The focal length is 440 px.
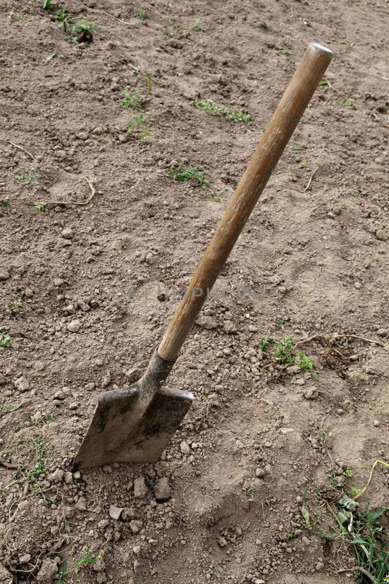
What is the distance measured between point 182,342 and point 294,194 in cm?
223

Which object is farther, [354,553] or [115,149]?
[115,149]

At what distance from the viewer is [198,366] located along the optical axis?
2473 mm

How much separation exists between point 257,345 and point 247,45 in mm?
3915

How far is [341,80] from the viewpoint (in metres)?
4.98

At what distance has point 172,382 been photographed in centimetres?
239

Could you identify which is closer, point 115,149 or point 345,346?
point 345,346

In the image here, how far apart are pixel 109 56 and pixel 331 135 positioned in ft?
7.36

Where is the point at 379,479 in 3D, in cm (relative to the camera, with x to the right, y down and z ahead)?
(94, 95, 225)

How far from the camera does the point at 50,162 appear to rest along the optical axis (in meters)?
3.25

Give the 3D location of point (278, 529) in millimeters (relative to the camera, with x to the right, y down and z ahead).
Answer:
(383, 1077, 2021)

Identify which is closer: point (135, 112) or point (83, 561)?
point (83, 561)

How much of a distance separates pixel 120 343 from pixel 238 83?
3.29 m

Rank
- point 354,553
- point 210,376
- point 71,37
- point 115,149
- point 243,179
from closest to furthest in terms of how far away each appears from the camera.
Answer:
point 243,179
point 354,553
point 210,376
point 115,149
point 71,37

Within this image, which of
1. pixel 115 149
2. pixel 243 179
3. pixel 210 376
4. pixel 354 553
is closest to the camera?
pixel 243 179

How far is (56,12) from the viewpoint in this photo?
4.47m

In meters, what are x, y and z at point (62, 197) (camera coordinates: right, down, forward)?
(-0.91, -0.65, 3.06)

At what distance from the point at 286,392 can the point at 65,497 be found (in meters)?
1.25

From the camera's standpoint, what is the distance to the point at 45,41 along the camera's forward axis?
13.5 feet

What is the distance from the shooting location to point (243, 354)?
2.60 metres

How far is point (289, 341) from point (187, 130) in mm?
2152

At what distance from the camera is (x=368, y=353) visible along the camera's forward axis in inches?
108

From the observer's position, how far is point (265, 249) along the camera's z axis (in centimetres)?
320
